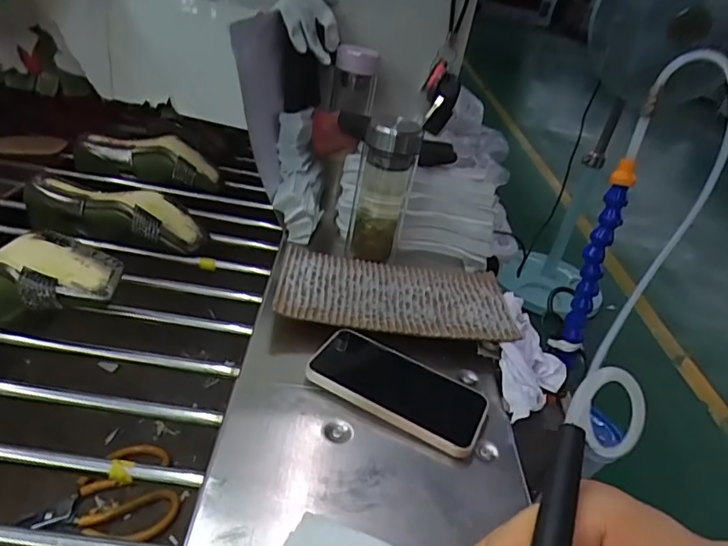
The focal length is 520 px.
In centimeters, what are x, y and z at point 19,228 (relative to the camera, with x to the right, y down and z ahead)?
(-43.8, -5.7, 66.8)

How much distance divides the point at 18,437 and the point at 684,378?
6.002ft

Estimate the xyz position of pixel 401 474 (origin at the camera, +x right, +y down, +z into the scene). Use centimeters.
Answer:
(2.9, 15.6, 40.6)

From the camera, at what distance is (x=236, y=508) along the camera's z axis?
1.178 ft

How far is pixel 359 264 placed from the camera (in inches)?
24.36

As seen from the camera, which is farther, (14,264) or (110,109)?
(110,109)

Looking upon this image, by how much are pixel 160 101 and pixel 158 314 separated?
1.293 ft

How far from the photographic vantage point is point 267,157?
2.267 ft

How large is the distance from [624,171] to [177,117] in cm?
66.4

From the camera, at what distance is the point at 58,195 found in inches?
25.30

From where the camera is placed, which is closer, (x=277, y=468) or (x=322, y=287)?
(x=277, y=468)

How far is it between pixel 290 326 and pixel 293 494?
175mm

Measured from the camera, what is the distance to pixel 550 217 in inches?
79.97

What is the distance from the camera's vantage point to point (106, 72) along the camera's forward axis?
78.8 centimetres

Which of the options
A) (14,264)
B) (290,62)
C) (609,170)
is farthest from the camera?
(609,170)

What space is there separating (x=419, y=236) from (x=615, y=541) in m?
0.519

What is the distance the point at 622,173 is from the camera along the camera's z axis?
45.0 centimetres

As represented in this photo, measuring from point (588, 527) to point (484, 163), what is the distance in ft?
5.032

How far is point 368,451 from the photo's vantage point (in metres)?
0.420

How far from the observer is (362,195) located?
661 millimetres

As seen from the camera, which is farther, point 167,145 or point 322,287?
point 167,145

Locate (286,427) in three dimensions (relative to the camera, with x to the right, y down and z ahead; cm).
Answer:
(-6.2, 12.5, 42.4)

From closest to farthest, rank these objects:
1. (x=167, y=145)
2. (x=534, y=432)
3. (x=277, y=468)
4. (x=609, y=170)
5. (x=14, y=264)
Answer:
1. (x=277, y=468)
2. (x=14, y=264)
3. (x=534, y=432)
4. (x=167, y=145)
5. (x=609, y=170)
